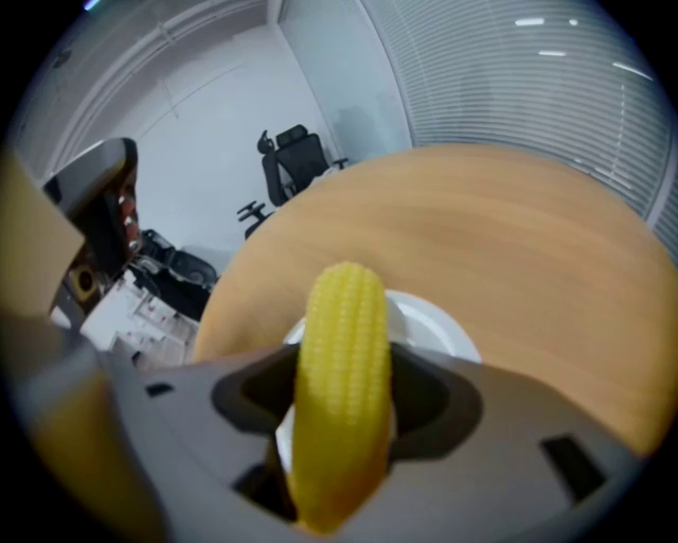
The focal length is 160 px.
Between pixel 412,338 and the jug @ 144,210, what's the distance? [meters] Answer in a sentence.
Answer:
I don't see the jug anywhere in the frame.
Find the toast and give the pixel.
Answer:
The camera can't see the toast from here.
